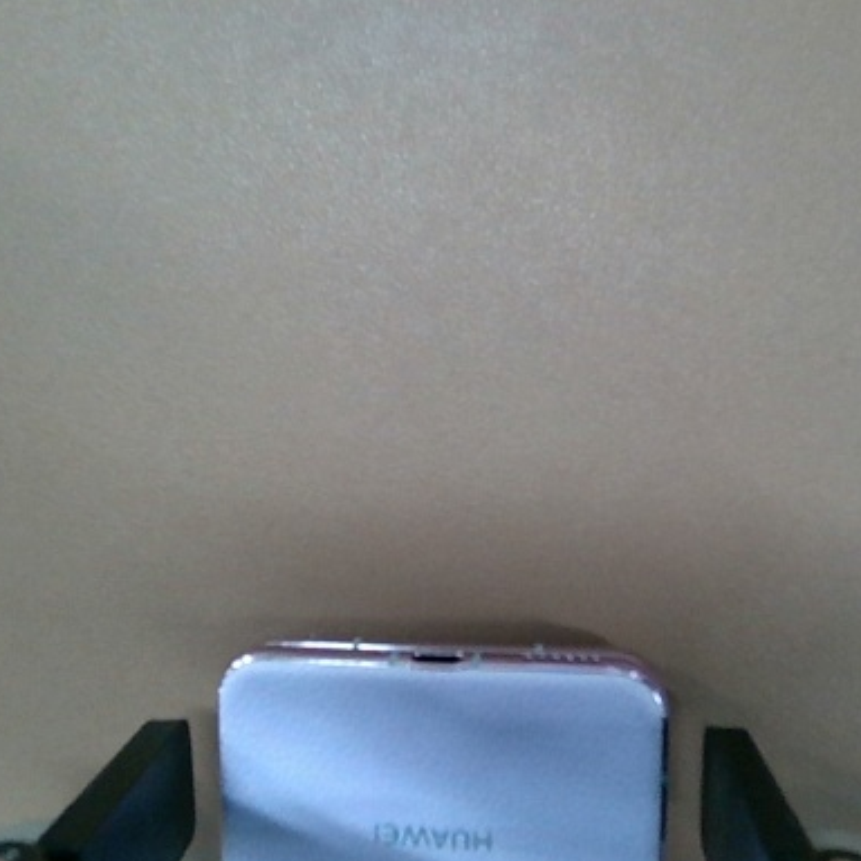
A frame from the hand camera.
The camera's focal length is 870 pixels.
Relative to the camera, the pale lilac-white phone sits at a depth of 13.4 cm.
